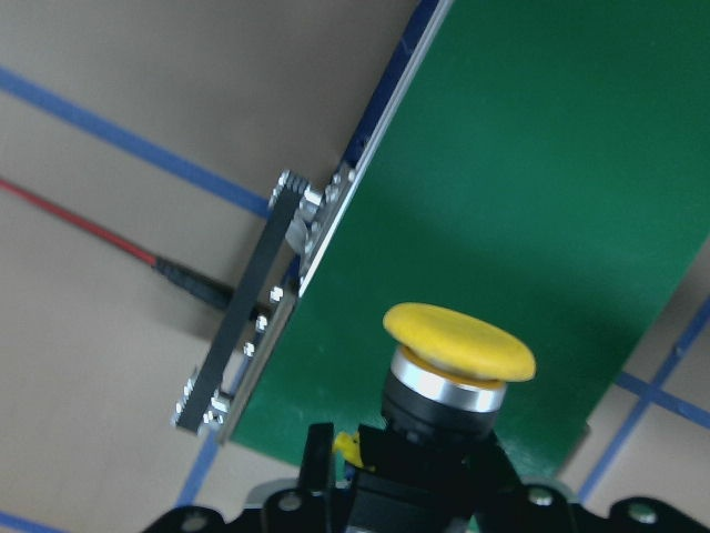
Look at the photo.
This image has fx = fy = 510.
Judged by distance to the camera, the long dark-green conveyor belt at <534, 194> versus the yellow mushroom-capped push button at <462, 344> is farther.
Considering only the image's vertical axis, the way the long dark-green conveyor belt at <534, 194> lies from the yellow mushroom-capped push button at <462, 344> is up.
